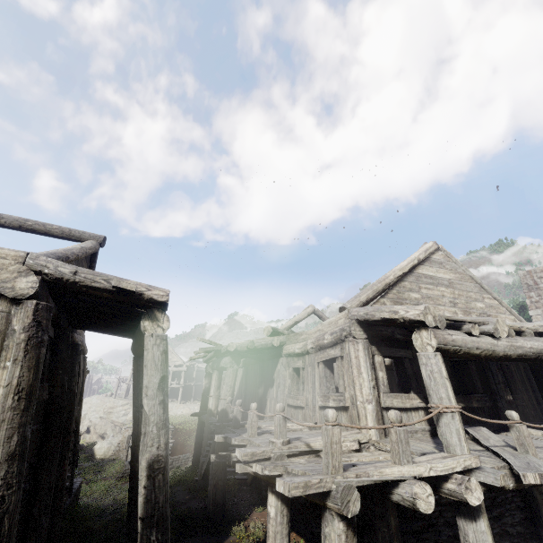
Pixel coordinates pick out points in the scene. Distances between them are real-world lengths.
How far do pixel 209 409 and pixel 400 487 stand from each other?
9.59 m

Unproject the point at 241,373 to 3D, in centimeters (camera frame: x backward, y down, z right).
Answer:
(-1658, 593, -174)

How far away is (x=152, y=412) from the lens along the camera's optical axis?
483 cm

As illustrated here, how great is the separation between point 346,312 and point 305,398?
340 centimetres

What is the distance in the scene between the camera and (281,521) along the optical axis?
17.0 ft

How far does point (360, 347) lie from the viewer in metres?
7.22

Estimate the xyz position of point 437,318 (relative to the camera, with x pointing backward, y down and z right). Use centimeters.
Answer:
(-585, 97, 337)

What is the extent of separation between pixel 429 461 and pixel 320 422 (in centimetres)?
422

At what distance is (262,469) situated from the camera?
474 centimetres

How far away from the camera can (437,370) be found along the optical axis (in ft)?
17.3

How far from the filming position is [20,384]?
4217 millimetres

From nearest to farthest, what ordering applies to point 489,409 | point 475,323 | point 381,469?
point 381,469 → point 475,323 → point 489,409

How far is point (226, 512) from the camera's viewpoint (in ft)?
29.4

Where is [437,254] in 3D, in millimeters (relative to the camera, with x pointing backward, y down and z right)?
(-10549, -581, 6083)

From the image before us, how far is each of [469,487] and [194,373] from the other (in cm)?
4460

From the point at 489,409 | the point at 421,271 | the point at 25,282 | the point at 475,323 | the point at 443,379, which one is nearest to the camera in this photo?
the point at 25,282

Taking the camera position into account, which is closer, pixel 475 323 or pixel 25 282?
pixel 25 282

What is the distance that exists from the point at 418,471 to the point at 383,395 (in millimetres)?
3122

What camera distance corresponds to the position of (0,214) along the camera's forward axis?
9006mm

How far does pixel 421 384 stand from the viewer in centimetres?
777

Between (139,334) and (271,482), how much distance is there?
157 inches

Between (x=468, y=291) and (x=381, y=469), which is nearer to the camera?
(x=381, y=469)

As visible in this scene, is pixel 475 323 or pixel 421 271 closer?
pixel 475 323
